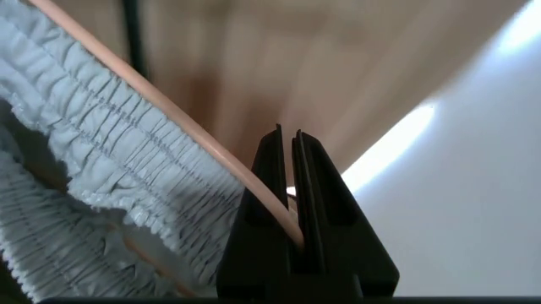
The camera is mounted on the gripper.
the point at (114, 31) z-depth: 567 mm
the point at (159, 43) depth: 602 mm
sensor-to-point at (163, 59) distance: 640 mm
range the point at (114, 31) to the point at (159, 43): 88 mm
